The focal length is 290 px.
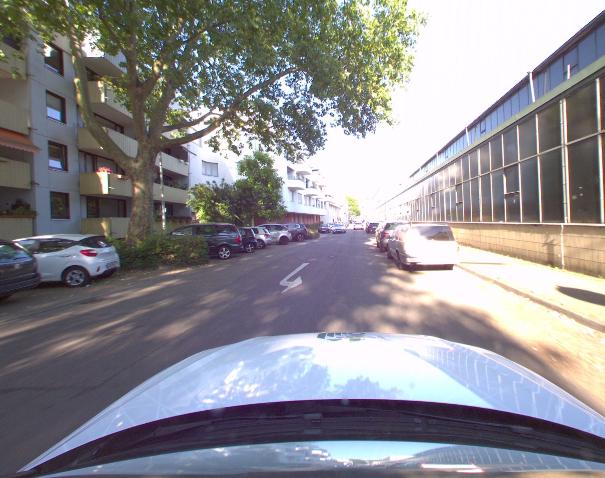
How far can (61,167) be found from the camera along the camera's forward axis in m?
18.6

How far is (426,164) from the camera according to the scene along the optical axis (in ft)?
137

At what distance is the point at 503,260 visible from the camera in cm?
853

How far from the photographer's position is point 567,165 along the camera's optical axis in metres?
6.33

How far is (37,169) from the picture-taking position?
1701 cm

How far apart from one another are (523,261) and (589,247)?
2262 millimetres

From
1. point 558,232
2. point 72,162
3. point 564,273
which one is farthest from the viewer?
point 72,162

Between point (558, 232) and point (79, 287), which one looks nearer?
point (558, 232)

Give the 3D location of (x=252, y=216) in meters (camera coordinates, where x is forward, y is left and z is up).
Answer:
(30.38, 4.83, 2.29)

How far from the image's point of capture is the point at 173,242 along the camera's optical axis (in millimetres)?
12291

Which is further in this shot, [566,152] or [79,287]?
[79,287]

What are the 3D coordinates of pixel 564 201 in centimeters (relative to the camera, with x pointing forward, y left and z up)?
(653, -654, 92)

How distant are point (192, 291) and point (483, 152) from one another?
11.3 m

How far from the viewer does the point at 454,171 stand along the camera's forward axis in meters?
14.2

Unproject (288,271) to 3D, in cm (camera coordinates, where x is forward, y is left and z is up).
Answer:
(952, 39, -100)

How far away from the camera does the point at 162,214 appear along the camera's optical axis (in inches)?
745

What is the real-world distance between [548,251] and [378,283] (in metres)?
4.82

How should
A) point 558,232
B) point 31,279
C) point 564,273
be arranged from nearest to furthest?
point 564,273, point 558,232, point 31,279

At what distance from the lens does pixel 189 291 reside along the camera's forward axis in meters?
7.52

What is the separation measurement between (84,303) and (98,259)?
263 cm

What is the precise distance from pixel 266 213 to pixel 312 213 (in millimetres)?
24096

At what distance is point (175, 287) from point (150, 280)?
1.92 metres

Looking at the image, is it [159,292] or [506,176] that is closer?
[159,292]
